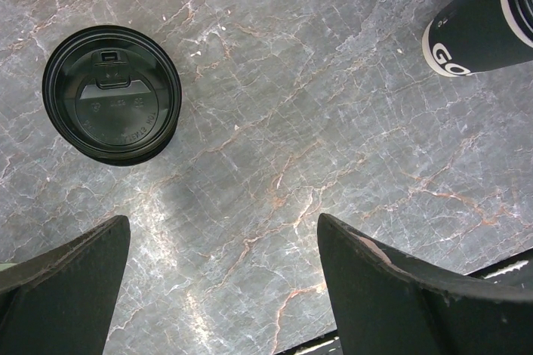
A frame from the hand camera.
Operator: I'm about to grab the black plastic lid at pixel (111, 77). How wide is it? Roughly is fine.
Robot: ~9 centimeters.
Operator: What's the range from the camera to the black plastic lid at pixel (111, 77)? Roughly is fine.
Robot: ~24 centimeters.
